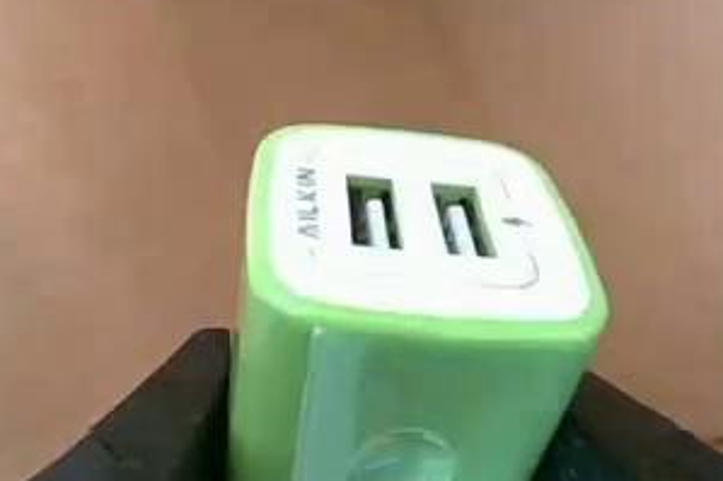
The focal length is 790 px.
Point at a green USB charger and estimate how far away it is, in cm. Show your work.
Location: (424, 296)
Endpoints: (235, 342), (582, 373)
Size in pixels = sqrt((582 - 235)^2 + (373 - 342)^2) = 348 px
Actual size: about 3.1 cm
Distance from the camera = focal length * actual size / size in pixels = 790 * 3.1 / 348 = 7.0 cm
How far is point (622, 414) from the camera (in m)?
0.08
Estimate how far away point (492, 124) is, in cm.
29.2
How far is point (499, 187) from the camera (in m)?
0.08
